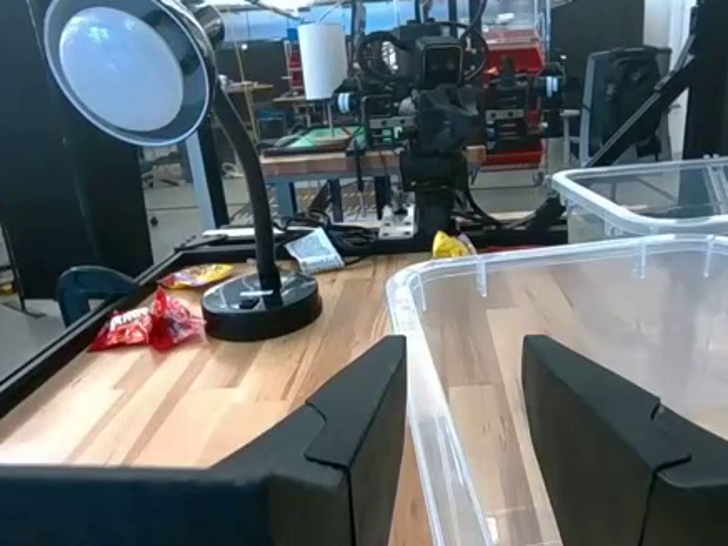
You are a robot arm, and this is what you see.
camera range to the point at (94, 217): 9.5 ft
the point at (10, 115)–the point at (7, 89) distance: 0.4 ft
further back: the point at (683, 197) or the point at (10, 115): the point at (10, 115)
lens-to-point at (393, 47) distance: 2.1 ft
